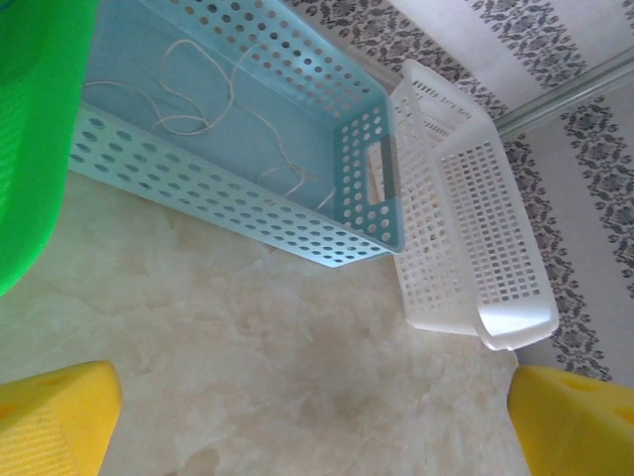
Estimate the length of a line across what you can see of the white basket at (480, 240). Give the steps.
Physical size ≈ 32.6 cm
Edge pixels: (404, 66), (493, 349)
Size in the image = √((493 − 404)² + (349 − 66)²) = 297 px
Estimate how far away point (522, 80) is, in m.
0.668
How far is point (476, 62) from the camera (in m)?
0.612
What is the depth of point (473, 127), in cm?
61.7
